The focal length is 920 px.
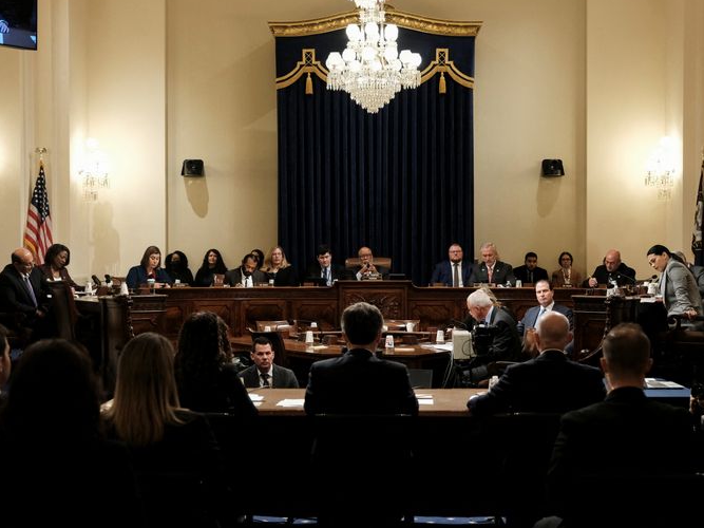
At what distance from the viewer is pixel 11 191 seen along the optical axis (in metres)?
12.6

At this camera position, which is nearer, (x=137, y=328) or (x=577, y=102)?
(x=137, y=328)

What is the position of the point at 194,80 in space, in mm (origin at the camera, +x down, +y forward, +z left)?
(-2881, 14581, 2473)

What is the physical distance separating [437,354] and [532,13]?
27.8 feet

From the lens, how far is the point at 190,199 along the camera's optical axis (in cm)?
1457

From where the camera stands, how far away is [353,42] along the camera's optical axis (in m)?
10.5

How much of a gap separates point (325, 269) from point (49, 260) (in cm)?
360

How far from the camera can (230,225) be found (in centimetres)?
1460

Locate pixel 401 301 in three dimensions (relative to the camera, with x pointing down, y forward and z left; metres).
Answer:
(0.45, 11.15, -0.60)

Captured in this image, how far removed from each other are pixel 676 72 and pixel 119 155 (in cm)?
842

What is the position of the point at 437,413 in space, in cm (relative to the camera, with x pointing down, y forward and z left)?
(73, 449, -42)

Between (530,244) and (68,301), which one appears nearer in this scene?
(68,301)

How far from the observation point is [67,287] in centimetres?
1055

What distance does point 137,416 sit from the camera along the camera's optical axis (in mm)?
3271

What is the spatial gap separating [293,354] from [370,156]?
261 inches

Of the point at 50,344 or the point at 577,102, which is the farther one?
the point at 577,102

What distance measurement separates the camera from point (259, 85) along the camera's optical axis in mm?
14577

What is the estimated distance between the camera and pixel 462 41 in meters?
14.0

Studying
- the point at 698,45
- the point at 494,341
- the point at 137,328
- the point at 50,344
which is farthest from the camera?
the point at 698,45

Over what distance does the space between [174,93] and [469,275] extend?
18.1ft

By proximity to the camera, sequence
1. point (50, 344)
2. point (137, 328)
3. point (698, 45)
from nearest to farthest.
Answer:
point (50, 344) → point (137, 328) → point (698, 45)

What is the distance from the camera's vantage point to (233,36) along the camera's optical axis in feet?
47.8

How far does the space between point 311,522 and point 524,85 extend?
10.9 meters
